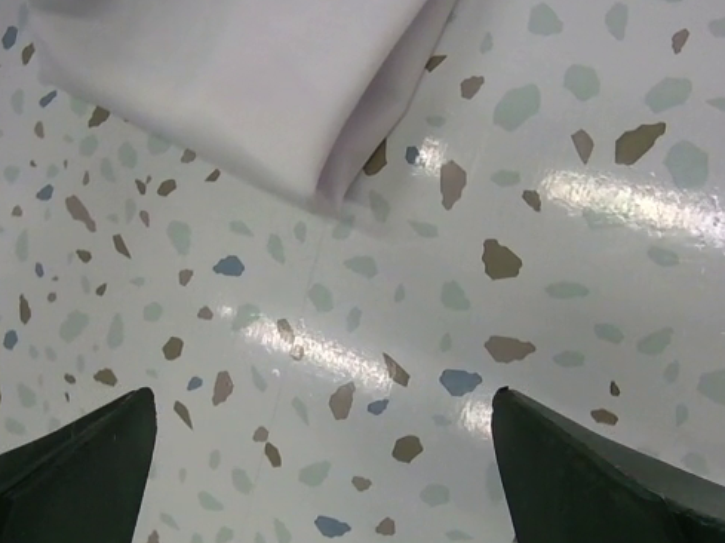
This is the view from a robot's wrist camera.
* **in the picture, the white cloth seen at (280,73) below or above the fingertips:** above
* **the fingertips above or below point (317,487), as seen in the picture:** above
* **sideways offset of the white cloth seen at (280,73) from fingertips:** left by 2.0 cm
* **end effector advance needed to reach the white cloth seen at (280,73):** 17.5 cm
